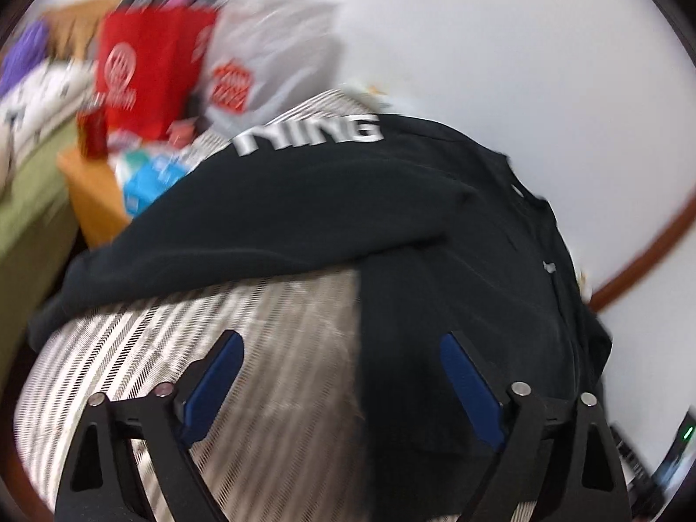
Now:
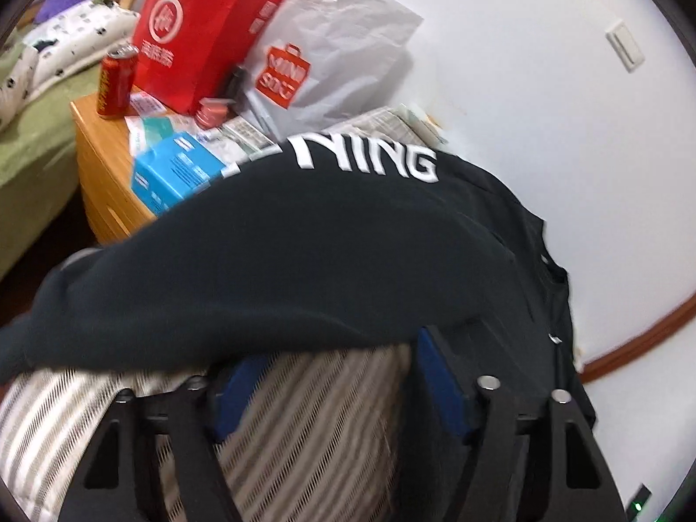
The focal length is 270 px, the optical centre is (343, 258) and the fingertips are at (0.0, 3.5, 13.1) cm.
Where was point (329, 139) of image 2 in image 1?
[270, 128]
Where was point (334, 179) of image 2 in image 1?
[277, 157]
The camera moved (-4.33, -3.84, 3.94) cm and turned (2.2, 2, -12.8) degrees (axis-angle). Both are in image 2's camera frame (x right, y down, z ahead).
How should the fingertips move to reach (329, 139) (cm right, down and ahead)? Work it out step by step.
Match in image 1: (270, 128)
Lens distortion: too large to triangulate
Depth ≈ 20.6 cm
Right of the camera ≈ -1.1 cm
Down from the camera ≈ -9.8 cm
From the fingertips = (right, down, depth) − fingertips = (-1.1, -9.8, 20.6) − (0.0, 3.5, 13.1) = (-1.1, -13.3, 7.5) cm
Is that point where the fingertips would close? no
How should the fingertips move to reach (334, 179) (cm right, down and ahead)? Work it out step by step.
Match in image 1: (277, 157)
Lens distortion: too large to triangulate
Depth ≈ 17.3 cm
Right of the camera = (x − centre x) × depth ÷ focal length = (334 − 343) × 17.3 ÷ 270 = -0.6 cm
Down from the camera = (y − centre y) × depth ÷ focal length = (179 − 258) × 17.3 ÷ 270 = -5.1 cm
From the fingertips = (right, down, depth) − fingertips = (-0.6, -5.1, 17.3) − (0.0, 3.5, 13.1) = (-0.6, -8.6, 4.2) cm
Is that point where the fingertips would close? no
